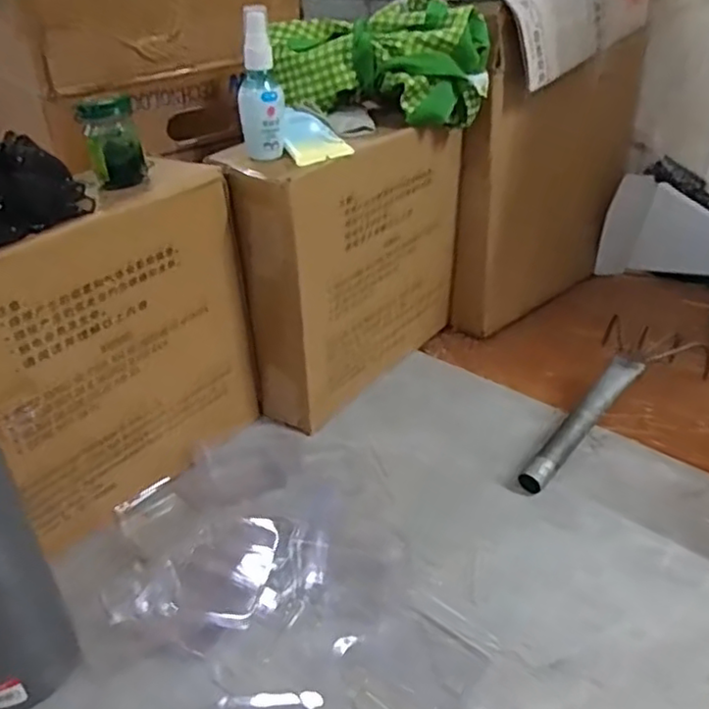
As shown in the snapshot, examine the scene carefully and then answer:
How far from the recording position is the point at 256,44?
55.7 centimetres

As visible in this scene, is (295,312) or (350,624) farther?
(295,312)

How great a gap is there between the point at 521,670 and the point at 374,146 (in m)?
0.46

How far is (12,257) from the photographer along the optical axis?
46.0cm

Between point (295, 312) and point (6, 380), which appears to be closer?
point (6, 380)

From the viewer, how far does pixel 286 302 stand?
24.90 inches

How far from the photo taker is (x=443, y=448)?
68.5 cm

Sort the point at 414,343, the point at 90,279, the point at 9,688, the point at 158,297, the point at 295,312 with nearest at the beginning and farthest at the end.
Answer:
1. the point at 9,688
2. the point at 90,279
3. the point at 158,297
4. the point at 295,312
5. the point at 414,343

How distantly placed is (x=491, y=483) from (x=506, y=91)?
16.14 inches

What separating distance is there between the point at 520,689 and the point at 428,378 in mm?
389

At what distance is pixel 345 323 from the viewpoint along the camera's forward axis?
69.6 cm

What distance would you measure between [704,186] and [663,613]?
25.73 inches

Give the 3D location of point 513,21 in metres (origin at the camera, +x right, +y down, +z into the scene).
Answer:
(0.160, -0.336, 0.689)

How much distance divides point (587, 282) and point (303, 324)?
0.52 m

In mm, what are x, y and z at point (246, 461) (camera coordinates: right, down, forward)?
(-108, 106, 665)

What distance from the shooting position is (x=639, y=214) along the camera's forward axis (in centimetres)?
95.3

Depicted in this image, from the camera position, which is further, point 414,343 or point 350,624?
point 414,343

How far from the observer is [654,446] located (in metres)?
0.69

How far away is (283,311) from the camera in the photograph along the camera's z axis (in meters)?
0.64

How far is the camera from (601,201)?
941 mm

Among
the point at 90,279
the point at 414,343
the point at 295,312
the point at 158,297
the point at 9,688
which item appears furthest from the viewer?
the point at 414,343

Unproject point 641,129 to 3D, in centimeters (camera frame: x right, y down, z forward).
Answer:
(41.8, -32.7, 100.0)

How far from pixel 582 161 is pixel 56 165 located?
0.64m
